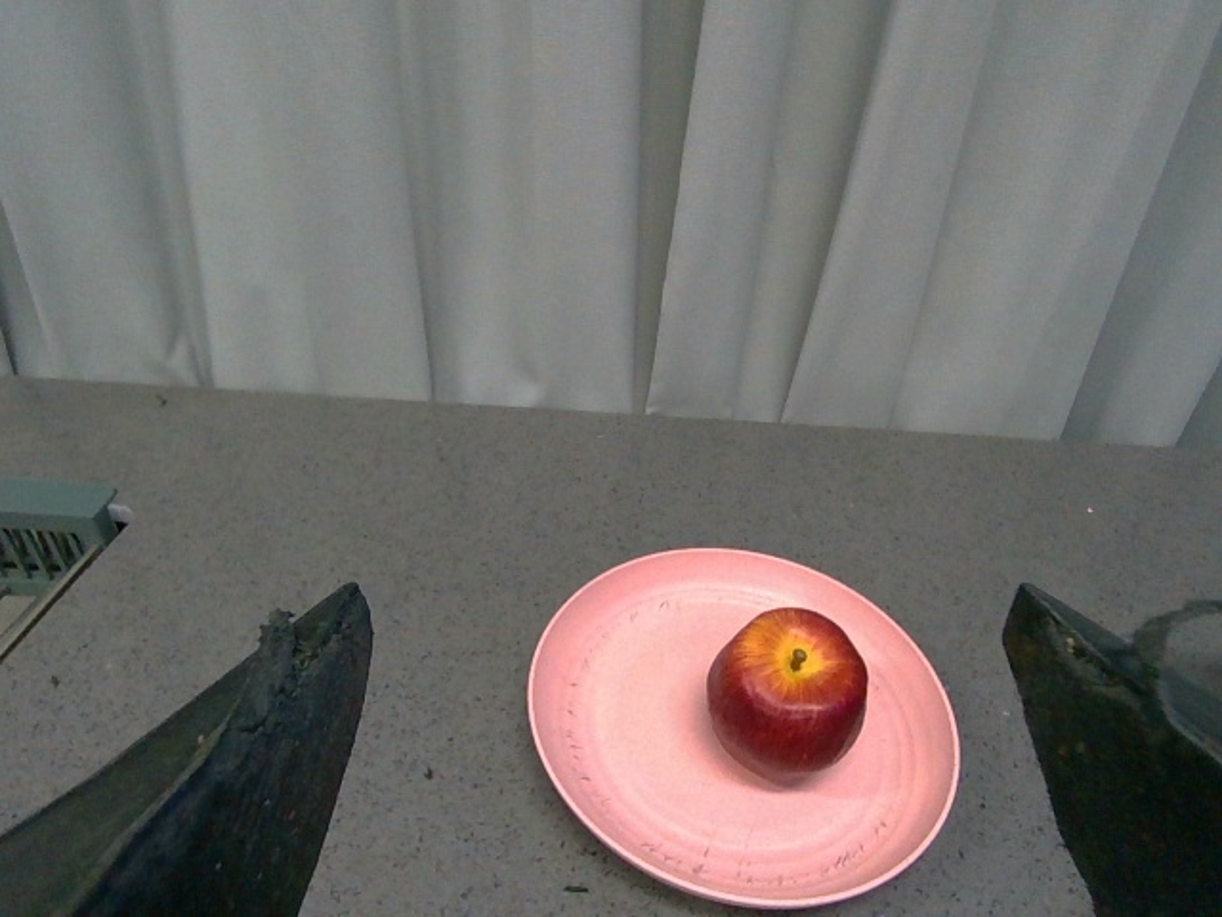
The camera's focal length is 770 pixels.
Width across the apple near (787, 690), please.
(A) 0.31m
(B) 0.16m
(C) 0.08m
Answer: (C)
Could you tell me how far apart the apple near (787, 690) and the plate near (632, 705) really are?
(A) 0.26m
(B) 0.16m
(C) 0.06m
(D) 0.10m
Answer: (D)
